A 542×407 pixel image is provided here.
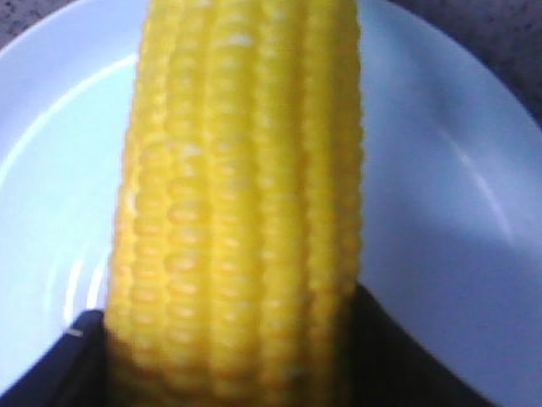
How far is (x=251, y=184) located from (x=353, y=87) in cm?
2.7

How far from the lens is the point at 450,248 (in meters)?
0.164

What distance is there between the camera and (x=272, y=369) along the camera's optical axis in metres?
0.091

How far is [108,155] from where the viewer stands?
0.586 feet

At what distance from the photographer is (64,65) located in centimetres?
17.2

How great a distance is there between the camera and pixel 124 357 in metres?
0.093

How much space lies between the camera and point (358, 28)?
0.370ft

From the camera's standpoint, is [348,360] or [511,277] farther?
[511,277]

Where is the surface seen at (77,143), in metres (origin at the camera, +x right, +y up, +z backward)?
(-0.057, 0.017, -0.180)

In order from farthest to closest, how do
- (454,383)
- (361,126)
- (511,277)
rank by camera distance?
(511,277) → (361,126) → (454,383)

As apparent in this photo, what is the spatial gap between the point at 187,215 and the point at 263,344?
2.2cm

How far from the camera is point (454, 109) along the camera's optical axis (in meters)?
0.154

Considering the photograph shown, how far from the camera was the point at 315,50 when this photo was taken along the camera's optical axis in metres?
0.102

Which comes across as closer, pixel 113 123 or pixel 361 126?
pixel 361 126

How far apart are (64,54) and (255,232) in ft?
0.342

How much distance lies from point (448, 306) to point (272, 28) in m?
0.096

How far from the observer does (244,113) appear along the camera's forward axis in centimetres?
9.7

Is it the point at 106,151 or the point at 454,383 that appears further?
the point at 106,151

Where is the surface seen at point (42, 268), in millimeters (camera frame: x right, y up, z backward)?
(-67, -19, -180)

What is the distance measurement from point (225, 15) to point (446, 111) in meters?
0.075

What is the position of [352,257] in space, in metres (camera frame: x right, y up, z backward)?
(0.013, -0.009, -0.105)

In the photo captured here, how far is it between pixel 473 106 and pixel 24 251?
0.421 ft

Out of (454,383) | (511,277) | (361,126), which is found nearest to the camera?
(454,383)
